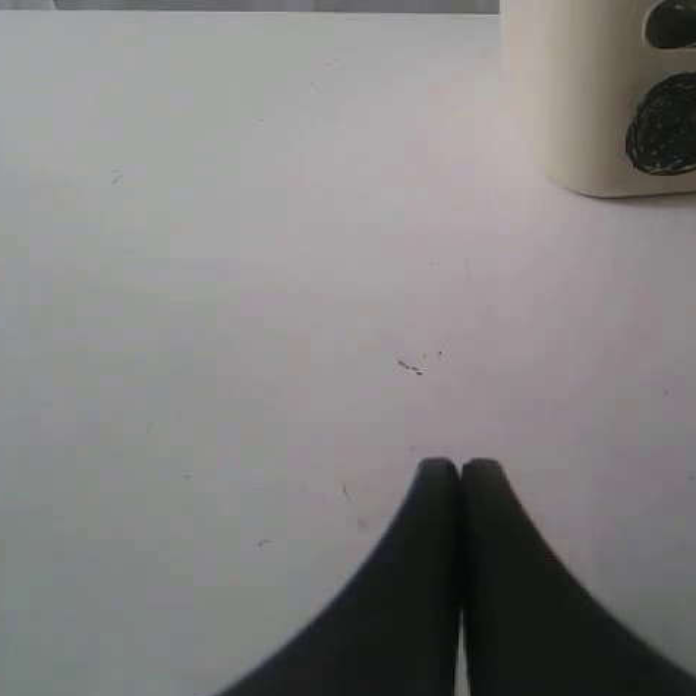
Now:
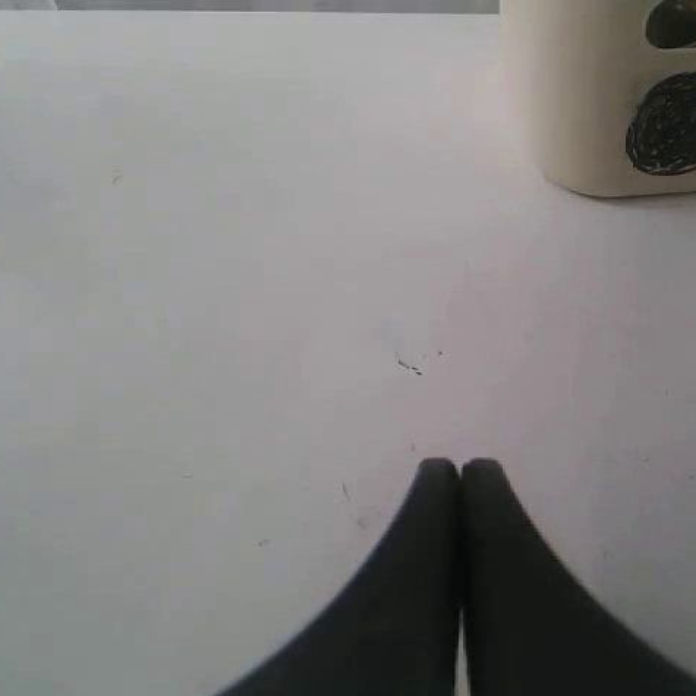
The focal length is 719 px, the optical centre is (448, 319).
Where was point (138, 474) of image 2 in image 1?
[139, 474]
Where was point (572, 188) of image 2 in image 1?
[572, 188]
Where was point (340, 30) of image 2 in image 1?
[341, 29]
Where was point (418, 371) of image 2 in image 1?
[418, 371]
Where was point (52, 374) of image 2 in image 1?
[53, 374]
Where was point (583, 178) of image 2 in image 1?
[584, 178]
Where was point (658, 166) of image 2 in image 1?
[658, 166]
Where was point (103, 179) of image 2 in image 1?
[104, 179]
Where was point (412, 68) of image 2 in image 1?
[413, 67]
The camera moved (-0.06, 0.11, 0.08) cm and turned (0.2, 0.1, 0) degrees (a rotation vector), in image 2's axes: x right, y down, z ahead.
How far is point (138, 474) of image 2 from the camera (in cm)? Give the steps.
In image 1: (139, 474)
Lens distortion: small
Corrected for the turn = (139, 474) rotated by (-0.2, -0.1, 0) degrees = (137, 477)
Parallax in y = 477 − 474 = 3 px, too small to triangulate
Depth ≈ 27.2 cm
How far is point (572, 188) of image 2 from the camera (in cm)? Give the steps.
In image 1: (572, 188)
Lens distortion: small
Corrected for the turn = (572, 188) rotated by (-0.2, -0.1, 0) degrees = (571, 191)
Parallax in y = 191 − 188 = 3 px, too small to triangulate
Depth ≈ 40.8 cm
